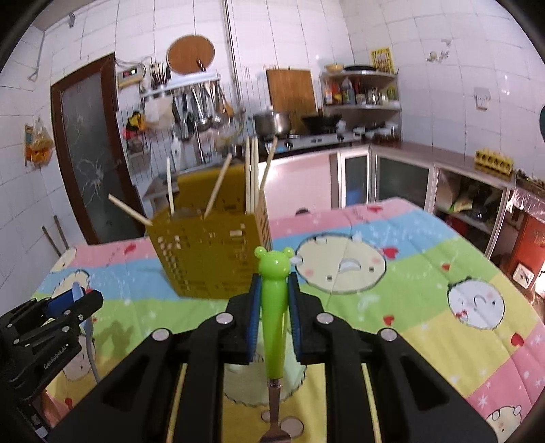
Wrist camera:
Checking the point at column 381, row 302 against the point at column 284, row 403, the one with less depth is the point at column 284, row 403.
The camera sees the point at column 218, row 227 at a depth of 22.7 cm.
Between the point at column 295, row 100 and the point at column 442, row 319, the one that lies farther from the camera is the point at column 295, row 100.
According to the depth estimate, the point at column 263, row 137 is 130.7 cm from the camera.
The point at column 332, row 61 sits 158.1 cm from the camera.
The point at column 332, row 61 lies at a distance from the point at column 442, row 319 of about 227.4 cm.
